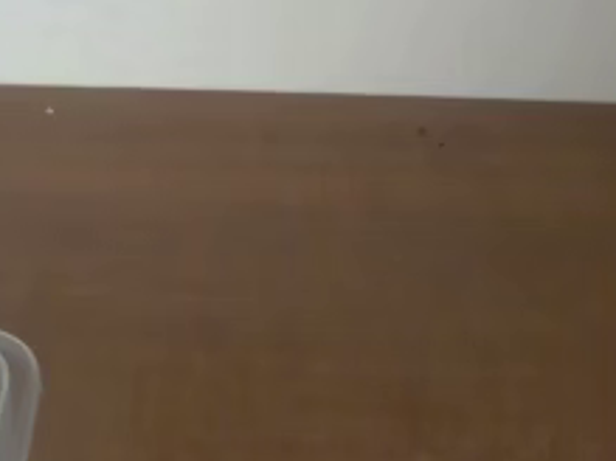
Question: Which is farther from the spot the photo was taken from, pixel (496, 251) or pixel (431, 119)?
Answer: pixel (431, 119)

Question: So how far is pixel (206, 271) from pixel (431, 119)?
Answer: 0.232m

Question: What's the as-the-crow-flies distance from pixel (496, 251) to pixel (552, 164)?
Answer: 0.114m

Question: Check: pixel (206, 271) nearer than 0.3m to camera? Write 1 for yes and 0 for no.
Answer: 0

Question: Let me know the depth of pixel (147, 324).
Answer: 0.396m

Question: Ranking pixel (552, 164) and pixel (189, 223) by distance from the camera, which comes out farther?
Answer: pixel (552, 164)

